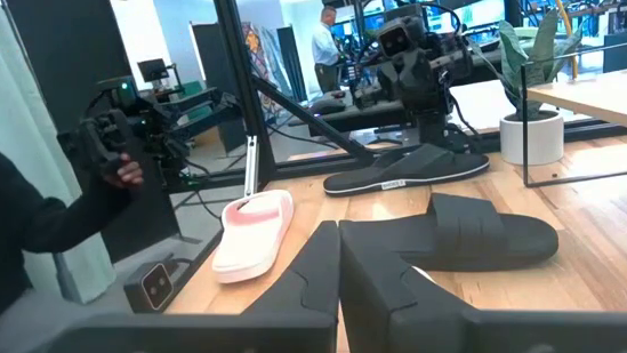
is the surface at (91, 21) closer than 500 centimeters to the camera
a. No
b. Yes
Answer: b
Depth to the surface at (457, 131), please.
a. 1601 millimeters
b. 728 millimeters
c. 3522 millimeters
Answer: b
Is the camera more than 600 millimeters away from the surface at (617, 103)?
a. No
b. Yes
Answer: a
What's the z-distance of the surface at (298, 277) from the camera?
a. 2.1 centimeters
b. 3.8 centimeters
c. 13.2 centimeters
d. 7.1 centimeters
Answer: d
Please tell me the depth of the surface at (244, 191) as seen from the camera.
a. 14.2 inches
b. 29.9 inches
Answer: b
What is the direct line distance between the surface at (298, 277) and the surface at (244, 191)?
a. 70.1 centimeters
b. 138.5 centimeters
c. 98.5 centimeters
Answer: a
